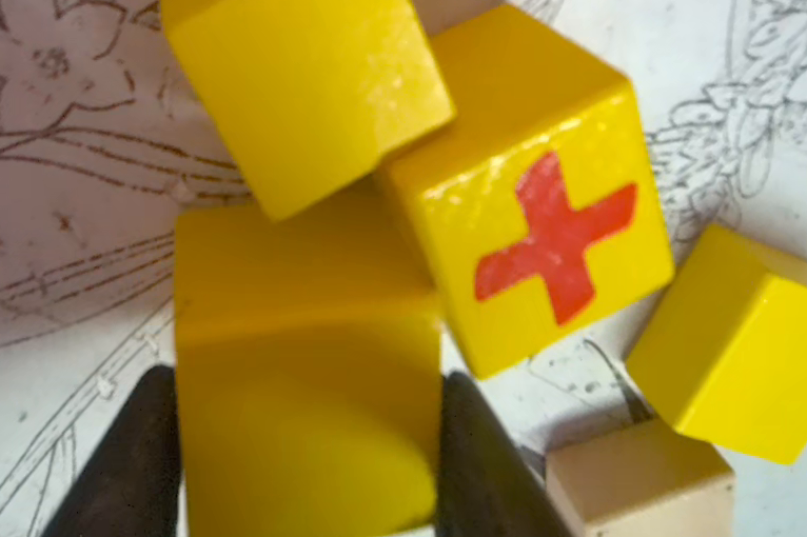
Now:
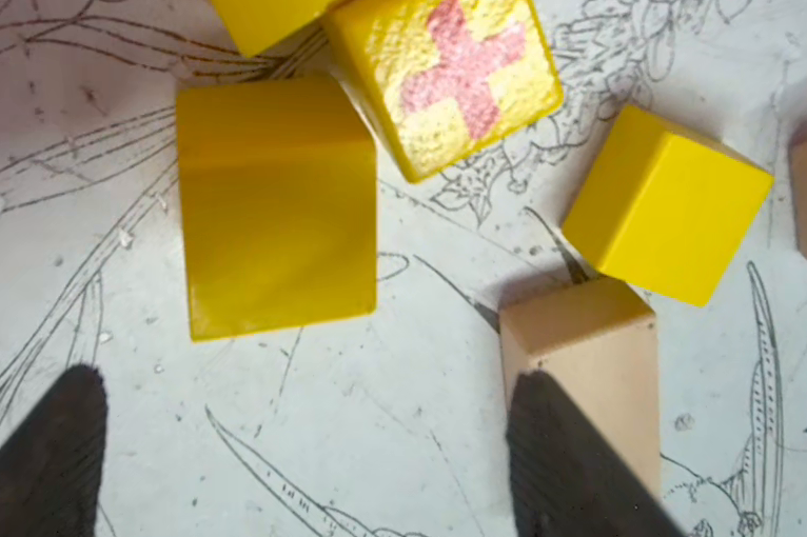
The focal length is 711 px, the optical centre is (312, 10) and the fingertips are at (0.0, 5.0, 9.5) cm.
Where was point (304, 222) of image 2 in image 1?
[340, 411]
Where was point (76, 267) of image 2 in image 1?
[43, 422]
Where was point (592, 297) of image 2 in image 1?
[660, 451]
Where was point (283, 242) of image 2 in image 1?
[312, 435]
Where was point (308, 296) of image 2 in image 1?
[341, 505]
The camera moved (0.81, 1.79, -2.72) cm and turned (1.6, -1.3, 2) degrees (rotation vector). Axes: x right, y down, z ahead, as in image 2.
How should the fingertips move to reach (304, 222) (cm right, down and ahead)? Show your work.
In image 1: (340, 411)
Lens distortion: small
With the camera's turn undone = (340, 411) rotated by (-1.6, 1.3, -2) degrees = (371, 437)
Shift in y = 437 − 222 = 215 px
Pixels from centre = 437 − 10 = 427 px
Depth = (focal length × move down − pixels from centre × move ahead) / shift = (711 × 1.79 − 427 × (-2.72)) / 215 = (1272.69 − (-1161.44)) / 215 = 2434.13 / 215 = 11.3 cm
Right of the camera ≈ -0.1 cm
Down from the camera ≈ 3.2 cm
Offset = (right, down, depth) − fingertips = (-0.1, 3.2, 11.3) − (0.0, 5.0, 9.5) = (-0.1, -1.8, 1.8) cm
Is that point where the fingertips would close? no
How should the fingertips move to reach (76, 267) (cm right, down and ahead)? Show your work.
In image 1: (43, 422)
Lens distortion: small
With the camera's turn undone = (43, 422) rotated by (-1.6, 1.3, -2) degrees = (72, 454)
Shift in y = 454 − 267 = 187 px
Pixels from centre = 454 − 10 = 444 px
Depth = (focal length × move down − pixels from centre × move ahead) / shift = (711 × 1.79 − 444 × (-2.72)) / 187 = (1272.69 − (-1207.68)) / 187 = 2480.37 / 187 = 13.3 cm
Right of the camera ≈ -4.4 cm
Down from the camera ≈ 4.5 cm
Offset = (right, down, depth) − fingertips = (-4.4, 4.5, 13.3) − (0.0, 5.0, 9.5) = (-4.4, -0.5, 3.8) cm
Is that point where the fingertips would close? no
